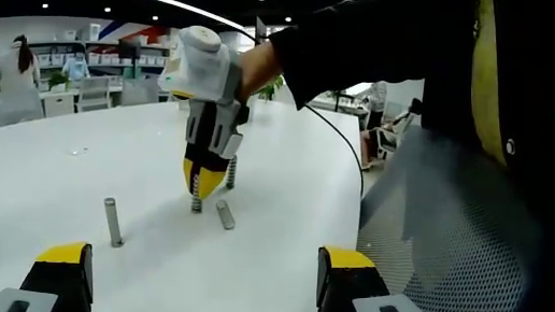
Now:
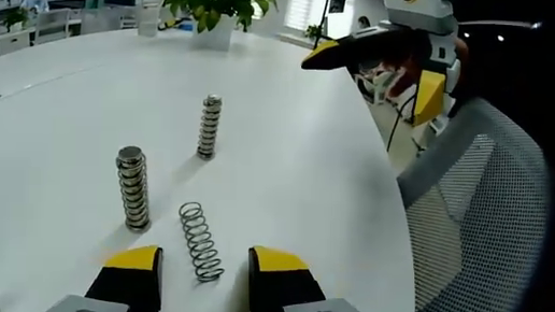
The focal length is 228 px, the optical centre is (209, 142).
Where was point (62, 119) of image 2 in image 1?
[145, 167]
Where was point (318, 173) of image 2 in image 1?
[297, 194]
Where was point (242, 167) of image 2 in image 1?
[251, 191]
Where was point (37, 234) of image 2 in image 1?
[145, 213]
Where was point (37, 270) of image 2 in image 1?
[147, 225]
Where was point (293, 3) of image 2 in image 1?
hidden
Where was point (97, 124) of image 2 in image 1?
[168, 171]
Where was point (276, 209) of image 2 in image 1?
[266, 207]
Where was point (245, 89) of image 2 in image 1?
[260, 151]
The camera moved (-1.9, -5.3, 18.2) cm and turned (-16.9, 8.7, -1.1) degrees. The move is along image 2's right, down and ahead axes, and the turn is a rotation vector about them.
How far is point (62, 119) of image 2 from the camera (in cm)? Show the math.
Same point in image 1: (145, 167)
Lens distortion: too large to triangulate
Estimated depth: about 23.3 cm
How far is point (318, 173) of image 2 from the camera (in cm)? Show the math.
Same point in image 1: (297, 194)
Lens distortion: too large to triangulate
Estimated depth: about 21.1 cm
